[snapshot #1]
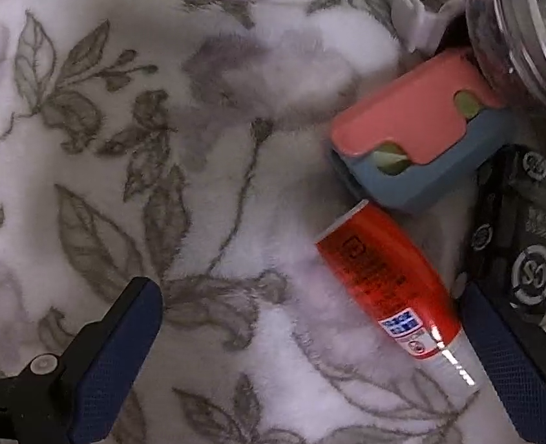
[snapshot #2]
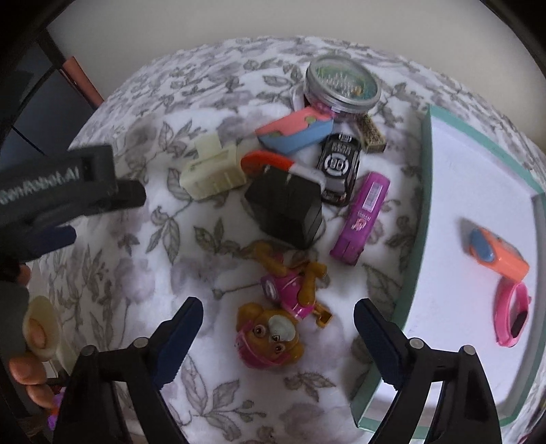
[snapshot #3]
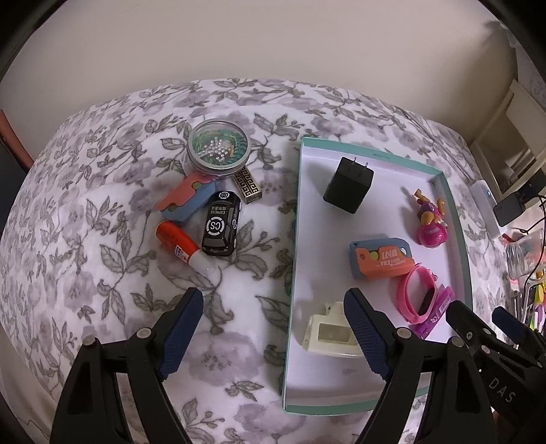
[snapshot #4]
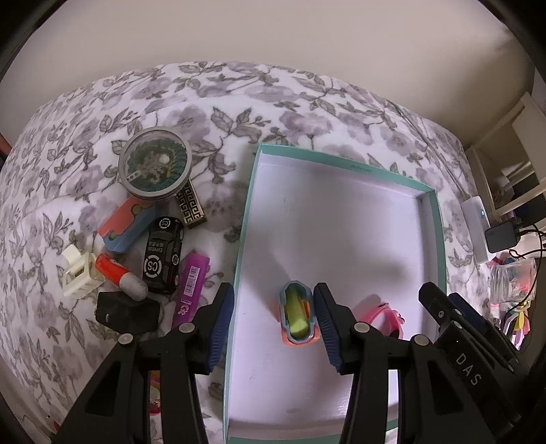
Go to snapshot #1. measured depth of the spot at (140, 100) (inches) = 5.8
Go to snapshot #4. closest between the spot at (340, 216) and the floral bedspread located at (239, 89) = spot at (340, 216)
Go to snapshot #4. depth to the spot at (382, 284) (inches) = 7.8
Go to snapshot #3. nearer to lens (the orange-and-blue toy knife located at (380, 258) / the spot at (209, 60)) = orange-and-blue toy knife located at (380, 258)
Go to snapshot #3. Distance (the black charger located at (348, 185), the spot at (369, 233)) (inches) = 2.4
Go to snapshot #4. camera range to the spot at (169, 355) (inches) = 2.4
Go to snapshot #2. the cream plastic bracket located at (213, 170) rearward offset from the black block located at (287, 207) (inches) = 1.7
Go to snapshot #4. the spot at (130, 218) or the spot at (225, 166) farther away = spot at (225, 166)
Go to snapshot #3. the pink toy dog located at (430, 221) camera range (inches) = 7.6
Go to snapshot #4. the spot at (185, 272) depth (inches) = 6.8
